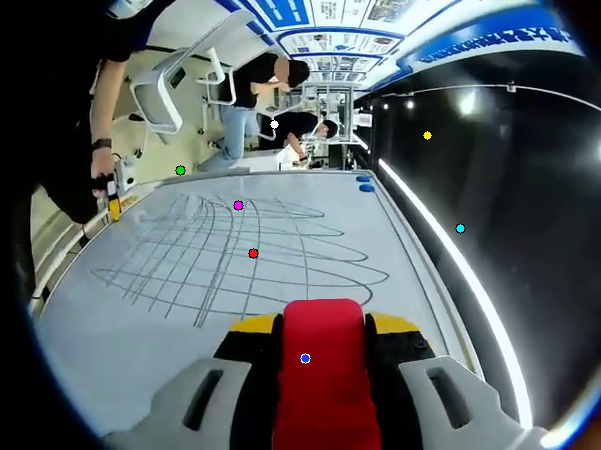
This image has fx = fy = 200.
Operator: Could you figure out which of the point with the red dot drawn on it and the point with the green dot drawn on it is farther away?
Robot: the point with the green dot drawn on it
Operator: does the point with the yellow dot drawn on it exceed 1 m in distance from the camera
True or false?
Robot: true
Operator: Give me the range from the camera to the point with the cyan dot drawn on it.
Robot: approx. 1.81 m
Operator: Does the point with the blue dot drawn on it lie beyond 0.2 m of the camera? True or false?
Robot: false
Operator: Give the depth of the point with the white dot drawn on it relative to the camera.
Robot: approx. 2.01 m
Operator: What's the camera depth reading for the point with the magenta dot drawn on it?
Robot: approx. 0.29 m
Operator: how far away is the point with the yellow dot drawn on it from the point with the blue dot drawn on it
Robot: approx. 3.13 m
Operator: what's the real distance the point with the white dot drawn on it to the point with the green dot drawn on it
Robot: approx. 1.17 m
